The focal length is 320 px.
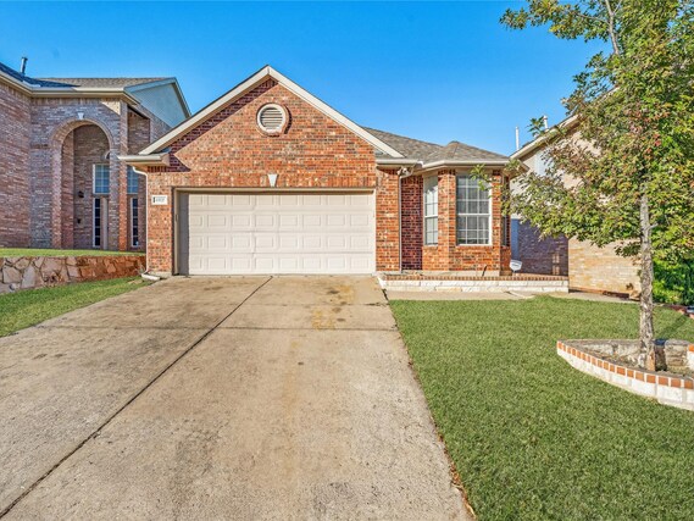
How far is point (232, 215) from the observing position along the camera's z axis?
939 centimetres

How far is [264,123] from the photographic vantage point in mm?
9210

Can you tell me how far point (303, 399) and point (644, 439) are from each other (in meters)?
2.84

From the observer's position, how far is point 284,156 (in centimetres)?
914

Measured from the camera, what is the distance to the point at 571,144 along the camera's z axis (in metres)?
3.88

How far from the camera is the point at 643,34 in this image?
11.2ft

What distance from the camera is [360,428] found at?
9.06 ft

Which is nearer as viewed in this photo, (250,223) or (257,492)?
(257,492)

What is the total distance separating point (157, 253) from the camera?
9124 mm

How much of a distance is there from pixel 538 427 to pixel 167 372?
3.76 meters

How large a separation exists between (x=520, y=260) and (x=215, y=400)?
13921 mm

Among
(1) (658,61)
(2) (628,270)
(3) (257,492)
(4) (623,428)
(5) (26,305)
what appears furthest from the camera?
(2) (628,270)

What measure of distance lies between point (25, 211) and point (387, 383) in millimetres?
17465

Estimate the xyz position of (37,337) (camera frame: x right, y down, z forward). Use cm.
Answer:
(-456, 113, 483)

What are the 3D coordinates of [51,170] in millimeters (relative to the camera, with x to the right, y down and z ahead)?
(-12614, -3866, 14018)

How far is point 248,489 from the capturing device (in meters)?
2.15

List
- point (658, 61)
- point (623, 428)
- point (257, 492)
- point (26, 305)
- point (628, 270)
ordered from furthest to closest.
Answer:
1. point (628, 270)
2. point (26, 305)
3. point (658, 61)
4. point (623, 428)
5. point (257, 492)

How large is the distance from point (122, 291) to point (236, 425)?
641 cm

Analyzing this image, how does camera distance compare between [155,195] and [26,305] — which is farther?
[155,195]

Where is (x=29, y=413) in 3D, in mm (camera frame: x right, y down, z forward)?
(-2931, 1409, 3034)

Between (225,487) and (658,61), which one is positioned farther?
(658,61)

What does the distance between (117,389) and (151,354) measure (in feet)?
2.72

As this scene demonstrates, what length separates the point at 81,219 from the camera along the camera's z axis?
1490 centimetres
